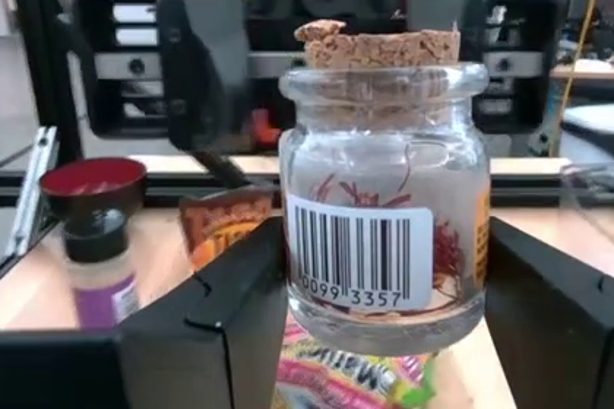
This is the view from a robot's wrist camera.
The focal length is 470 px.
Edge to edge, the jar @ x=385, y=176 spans 3.7 centimetres.
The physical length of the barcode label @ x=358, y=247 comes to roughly 2.6 centimetres.
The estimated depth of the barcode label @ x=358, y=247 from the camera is 8.0 centimetres.
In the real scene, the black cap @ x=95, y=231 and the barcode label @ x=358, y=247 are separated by 30.8 centimetres, point to point.
